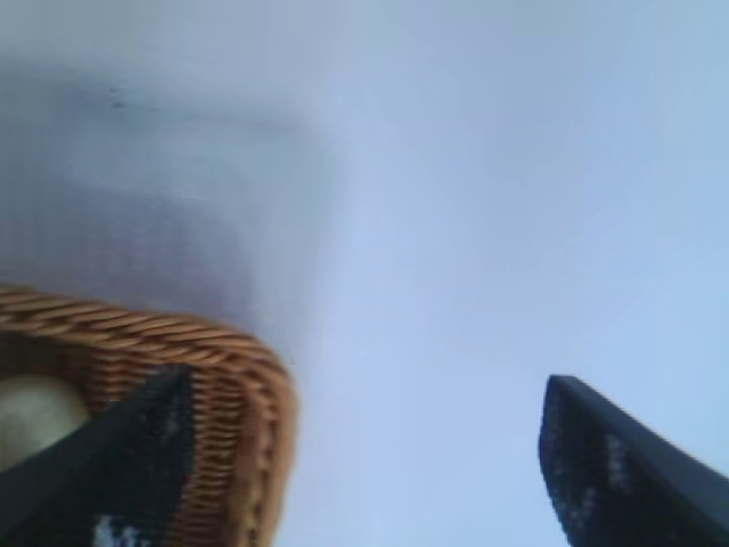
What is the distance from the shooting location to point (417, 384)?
31.2cm

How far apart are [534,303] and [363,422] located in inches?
4.36

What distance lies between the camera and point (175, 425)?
109 millimetres

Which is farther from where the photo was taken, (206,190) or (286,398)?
(206,190)

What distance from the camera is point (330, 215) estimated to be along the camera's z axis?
0.31 metres

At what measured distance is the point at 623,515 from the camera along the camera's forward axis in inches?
3.52

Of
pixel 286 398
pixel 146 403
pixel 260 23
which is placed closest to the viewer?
pixel 146 403

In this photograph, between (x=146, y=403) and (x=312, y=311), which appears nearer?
(x=146, y=403)

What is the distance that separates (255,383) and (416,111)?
0.16m

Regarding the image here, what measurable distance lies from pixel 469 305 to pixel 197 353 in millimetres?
147

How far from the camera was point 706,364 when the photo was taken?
31.5cm

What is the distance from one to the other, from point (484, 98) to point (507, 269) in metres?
0.09

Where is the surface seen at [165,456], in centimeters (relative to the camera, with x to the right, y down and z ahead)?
(-3.6, 3.5, 10.5)

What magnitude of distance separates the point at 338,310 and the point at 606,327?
0.14 meters

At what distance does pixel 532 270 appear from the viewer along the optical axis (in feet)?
1.02

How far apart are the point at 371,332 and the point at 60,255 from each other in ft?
0.54

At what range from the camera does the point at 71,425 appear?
28.8cm

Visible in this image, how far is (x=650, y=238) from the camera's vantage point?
0.31m

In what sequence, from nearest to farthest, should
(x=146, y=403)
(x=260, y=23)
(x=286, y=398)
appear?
1. (x=146, y=403)
2. (x=286, y=398)
3. (x=260, y=23)

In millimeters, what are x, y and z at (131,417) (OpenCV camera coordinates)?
(-38, 25, 95)

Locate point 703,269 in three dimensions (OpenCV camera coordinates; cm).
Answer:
(17.7, 0.5, 31.1)

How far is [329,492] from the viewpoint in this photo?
31.4 centimetres
